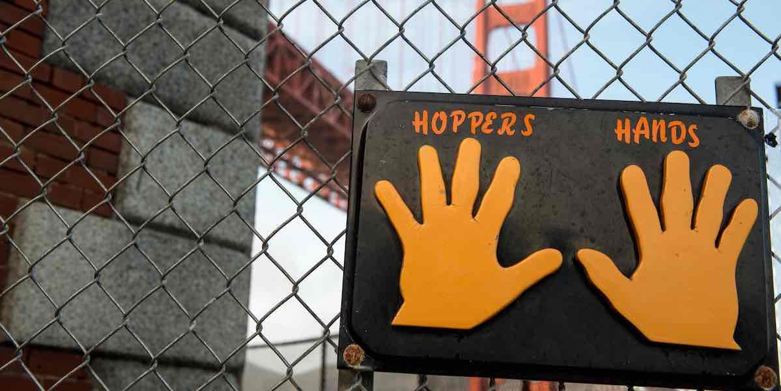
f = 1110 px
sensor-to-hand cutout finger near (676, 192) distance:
1.21 metres
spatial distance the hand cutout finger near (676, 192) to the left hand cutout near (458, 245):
0.25 metres
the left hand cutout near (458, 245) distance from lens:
1.20 metres
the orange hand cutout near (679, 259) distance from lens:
1.20 metres
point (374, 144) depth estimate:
1.25 metres
